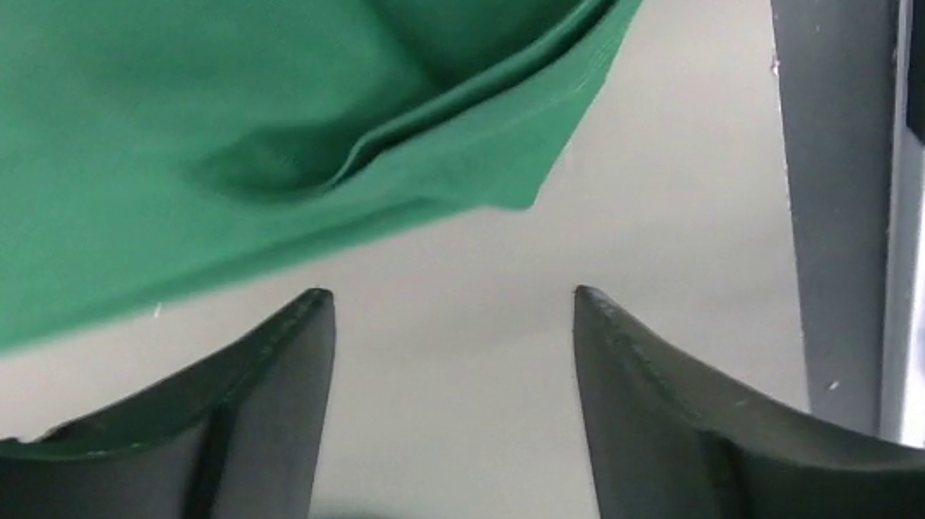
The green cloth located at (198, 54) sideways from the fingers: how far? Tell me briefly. 0.066 m left to line up with the green cloth.
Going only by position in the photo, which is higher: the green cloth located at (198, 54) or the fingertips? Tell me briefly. In the photo, the green cloth located at (198, 54) appears higher than the fingertips.
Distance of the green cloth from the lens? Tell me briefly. Around 0.175 m.
